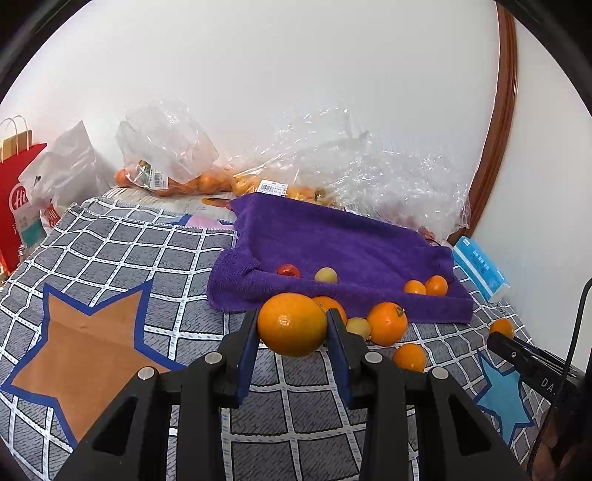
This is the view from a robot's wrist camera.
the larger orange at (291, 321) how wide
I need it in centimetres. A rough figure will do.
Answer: 3 centimetres, roughly.
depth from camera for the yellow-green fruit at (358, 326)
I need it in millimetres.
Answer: I'd estimate 187 millimetres.
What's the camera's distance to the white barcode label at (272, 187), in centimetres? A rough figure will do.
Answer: Somewhere near 40 centimetres.
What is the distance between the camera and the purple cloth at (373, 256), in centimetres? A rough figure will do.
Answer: About 34 centimetres.
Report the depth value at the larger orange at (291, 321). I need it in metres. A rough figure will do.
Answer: 0.10 metres from the camera.
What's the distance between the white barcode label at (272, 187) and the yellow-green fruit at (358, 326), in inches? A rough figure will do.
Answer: It comes to 12 inches.
